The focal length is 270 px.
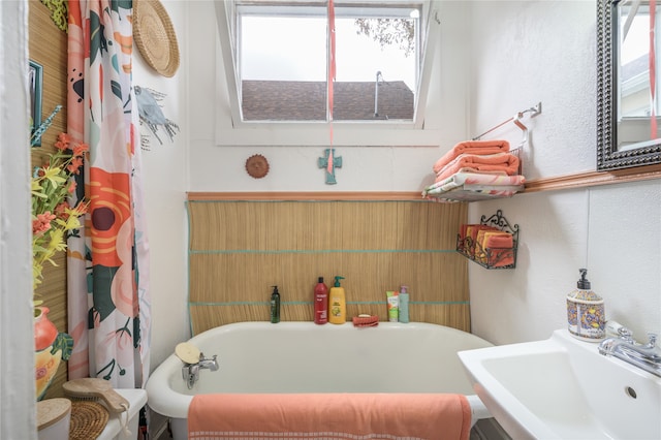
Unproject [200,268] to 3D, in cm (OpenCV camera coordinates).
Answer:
(-83, 31, 176)

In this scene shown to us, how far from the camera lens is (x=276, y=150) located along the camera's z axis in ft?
5.85

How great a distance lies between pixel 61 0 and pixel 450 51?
193cm

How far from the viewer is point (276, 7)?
176 cm

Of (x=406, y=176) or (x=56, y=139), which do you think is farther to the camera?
(x=406, y=176)

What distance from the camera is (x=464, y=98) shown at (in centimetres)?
181

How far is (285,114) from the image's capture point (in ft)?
6.03

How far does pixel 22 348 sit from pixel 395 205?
65.1 inches

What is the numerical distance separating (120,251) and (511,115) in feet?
5.86

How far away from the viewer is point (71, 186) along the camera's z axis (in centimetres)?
79

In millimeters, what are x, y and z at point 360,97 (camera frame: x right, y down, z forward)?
(205, -822, 1847)

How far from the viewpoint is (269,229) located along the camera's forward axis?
1773mm

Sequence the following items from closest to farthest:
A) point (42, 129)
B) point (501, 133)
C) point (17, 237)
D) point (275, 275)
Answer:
1. point (17, 237)
2. point (42, 129)
3. point (501, 133)
4. point (275, 275)

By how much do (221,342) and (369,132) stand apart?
1.57m

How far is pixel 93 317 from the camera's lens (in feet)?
3.07

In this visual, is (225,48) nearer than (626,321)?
No

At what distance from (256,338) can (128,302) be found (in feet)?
2.80

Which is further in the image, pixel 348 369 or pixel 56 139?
pixel 348 369

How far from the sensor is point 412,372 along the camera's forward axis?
63.6 inches

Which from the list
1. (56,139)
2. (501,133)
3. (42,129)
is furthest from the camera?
(501,133)

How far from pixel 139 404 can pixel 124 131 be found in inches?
35.5

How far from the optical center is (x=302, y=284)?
178cm

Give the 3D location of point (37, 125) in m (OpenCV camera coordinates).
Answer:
(-0.84, -0.27, 0.79)
